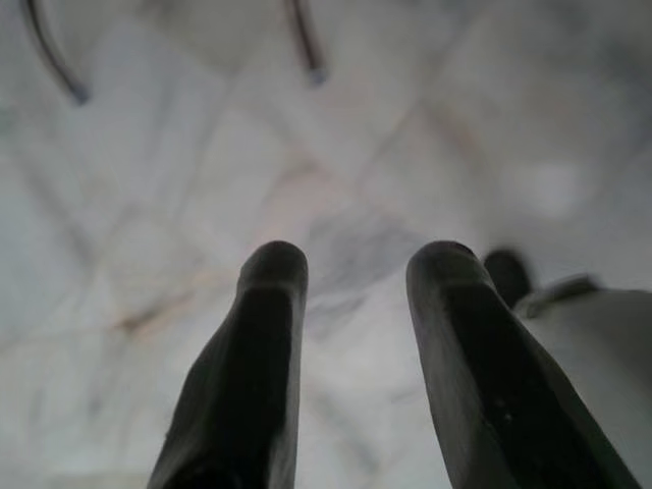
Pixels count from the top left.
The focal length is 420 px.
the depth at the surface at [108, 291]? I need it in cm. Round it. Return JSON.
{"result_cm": 78}
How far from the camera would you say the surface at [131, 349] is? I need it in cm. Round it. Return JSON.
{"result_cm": 78}
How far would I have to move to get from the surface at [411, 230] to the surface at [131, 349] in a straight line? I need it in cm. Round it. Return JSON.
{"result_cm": 56}
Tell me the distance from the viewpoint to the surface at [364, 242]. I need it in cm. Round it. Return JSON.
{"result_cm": 62}
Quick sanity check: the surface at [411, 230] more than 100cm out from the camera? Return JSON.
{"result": false}
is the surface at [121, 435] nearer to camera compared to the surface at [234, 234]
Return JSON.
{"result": false}
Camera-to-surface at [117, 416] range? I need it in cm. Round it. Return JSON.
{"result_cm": 81}
